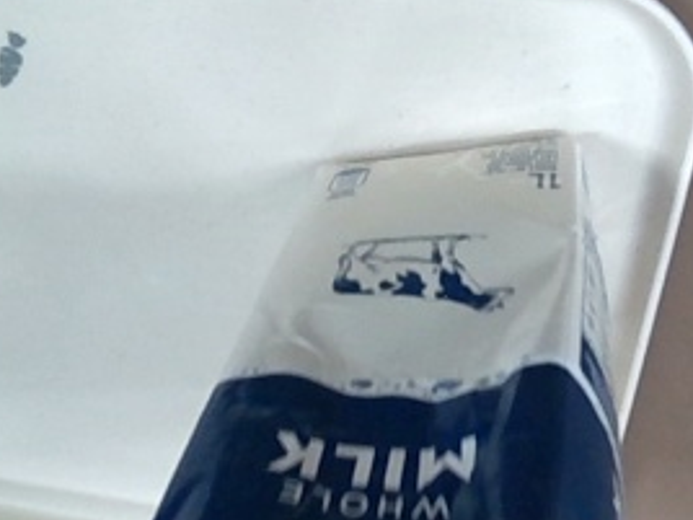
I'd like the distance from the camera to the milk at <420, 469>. The milk at <420, 469> sits about 16.0 centimetres away.
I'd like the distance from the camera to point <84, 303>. Point <84, 303> sits about 33.6 centimetres away.
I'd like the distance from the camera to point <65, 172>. Point <65, 172> sits about 31.6 centimetres away.
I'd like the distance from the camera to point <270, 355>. Point <270, 355> sits about 19.5 centimetres away.
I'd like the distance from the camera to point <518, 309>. Point <518, 309> sits about 20.0 centimetres away.
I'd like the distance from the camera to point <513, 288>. Point <513, 288> sits about 20.7 centimetres away.
